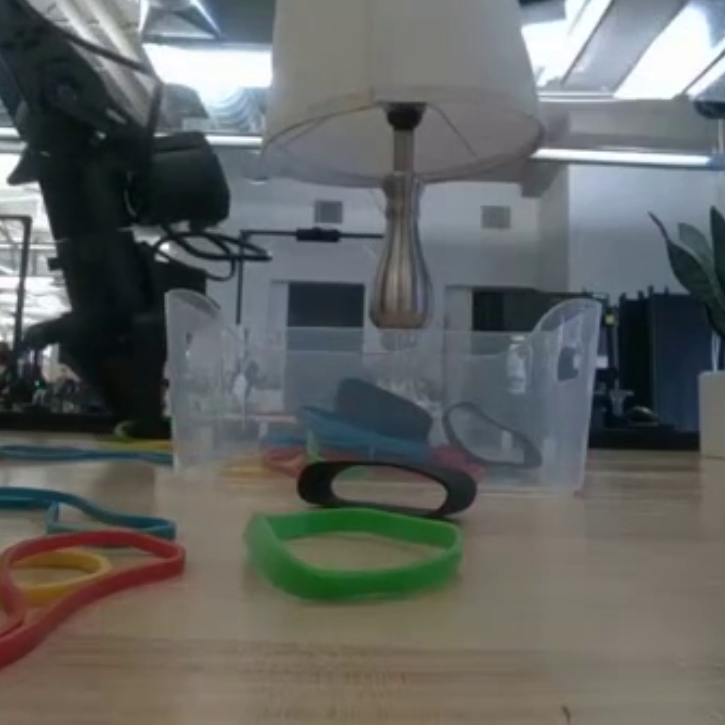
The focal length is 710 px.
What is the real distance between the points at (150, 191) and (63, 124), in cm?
7.3
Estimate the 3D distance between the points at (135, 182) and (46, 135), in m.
0.068
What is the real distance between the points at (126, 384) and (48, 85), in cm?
21.5
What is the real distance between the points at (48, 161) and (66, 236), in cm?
5.4
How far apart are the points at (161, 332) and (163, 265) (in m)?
0.105
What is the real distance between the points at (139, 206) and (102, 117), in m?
0.070
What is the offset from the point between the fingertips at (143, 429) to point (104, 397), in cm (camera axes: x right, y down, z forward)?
-2.6, -2.7, -1.2
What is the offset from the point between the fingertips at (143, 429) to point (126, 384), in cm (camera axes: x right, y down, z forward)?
0.1, -3.9, -4.1
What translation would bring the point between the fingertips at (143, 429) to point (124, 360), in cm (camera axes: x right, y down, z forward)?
0.5, -5.7, -5.8
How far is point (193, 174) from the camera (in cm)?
55.0
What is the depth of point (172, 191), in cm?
54.1
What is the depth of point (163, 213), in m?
0.546
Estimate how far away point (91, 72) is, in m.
0.508
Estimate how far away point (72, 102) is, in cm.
49.4
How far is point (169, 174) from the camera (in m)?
0.540
